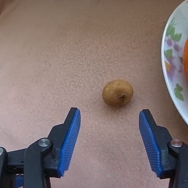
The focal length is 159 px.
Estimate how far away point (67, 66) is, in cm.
18.5
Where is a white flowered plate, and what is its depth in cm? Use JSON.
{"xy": [173, 74], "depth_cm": 11.9}
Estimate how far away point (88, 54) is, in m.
0.18
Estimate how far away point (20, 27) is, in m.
0.26
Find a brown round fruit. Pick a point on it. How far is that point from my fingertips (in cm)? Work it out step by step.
Where the fingertips would meet: pixel (109, 116), depth: about 12.9 cm
Brown round fruit: pixel (117, 92), depth: about 13.2 cm
Forward = object depth - fingertip depth = 13.2 - 12.9 = 0.3 cm
Right of the fingertips: about 0.7 cm
Down from the fingertips: about -2.0 cm
Straight-line distance = sqrt(forward^2 + right^2 + down^2) = sqrt(0.3^2 + 0.7^2 + (-2.0)^2) = 2.1 cm
